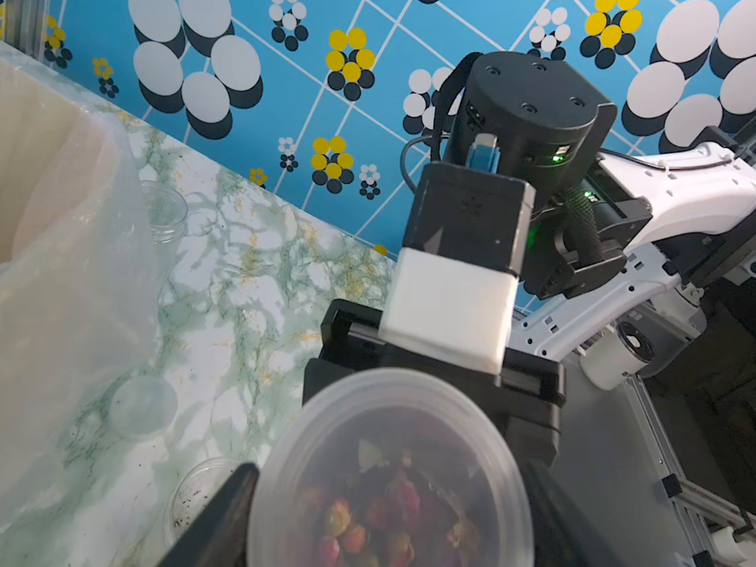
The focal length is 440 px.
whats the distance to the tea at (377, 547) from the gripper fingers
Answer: 15mm
